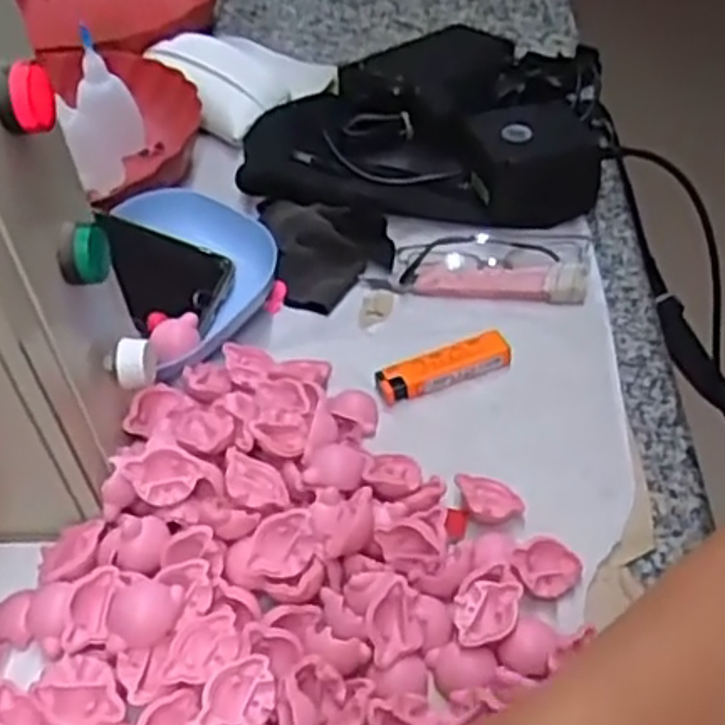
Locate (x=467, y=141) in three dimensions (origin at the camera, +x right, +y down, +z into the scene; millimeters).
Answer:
(76, -159, 668)

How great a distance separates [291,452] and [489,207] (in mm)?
246

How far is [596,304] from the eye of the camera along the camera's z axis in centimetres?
59.3

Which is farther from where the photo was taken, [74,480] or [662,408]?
[662,408]

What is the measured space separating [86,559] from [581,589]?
0.780ft

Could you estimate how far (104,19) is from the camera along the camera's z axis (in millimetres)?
1040

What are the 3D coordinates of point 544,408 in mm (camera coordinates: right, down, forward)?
(108, 27, 544)

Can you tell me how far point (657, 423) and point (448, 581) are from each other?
0.527 feet

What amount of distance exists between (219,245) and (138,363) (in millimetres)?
163

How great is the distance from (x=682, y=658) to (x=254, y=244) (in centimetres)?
38.7

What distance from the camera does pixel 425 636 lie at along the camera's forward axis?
42.3cm

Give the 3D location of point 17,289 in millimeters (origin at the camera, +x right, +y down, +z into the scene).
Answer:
(-139, -29, 390)

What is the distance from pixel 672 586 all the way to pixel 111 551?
0.26m

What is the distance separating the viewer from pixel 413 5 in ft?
3.17

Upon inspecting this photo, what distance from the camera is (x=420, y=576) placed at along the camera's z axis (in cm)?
44.1

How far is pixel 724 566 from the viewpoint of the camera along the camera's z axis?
0.36m

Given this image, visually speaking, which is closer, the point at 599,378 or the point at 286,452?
the point at 286,452

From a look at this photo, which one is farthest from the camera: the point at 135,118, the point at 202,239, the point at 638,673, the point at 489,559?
the point at 135,118

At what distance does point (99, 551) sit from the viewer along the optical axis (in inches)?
18.10

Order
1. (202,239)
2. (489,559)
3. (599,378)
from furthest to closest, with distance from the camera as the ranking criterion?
1. (202,239)
2. (599,378)
3. (489,559)

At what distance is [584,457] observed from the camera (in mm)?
517

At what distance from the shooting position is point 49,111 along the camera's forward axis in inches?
15.15

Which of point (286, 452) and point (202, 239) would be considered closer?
point (286, 452)
